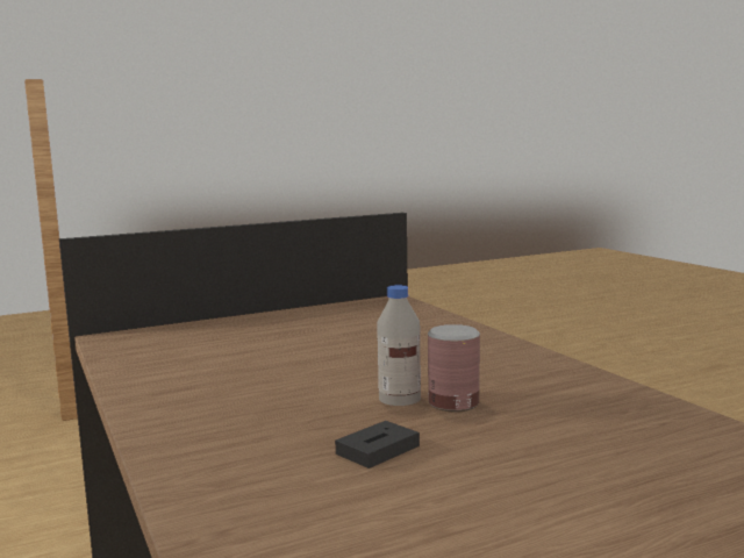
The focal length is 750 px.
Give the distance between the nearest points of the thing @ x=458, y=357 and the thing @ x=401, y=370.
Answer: Roughly 14 mm.
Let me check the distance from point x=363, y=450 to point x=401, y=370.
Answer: Roughly 207 mm.
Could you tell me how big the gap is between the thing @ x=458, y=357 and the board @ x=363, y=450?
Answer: Roughly 108 mm.
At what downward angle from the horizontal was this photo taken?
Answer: Roughly 11 deg.
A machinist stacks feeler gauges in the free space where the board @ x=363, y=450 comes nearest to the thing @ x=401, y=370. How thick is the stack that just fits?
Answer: Roughly 104 mm.
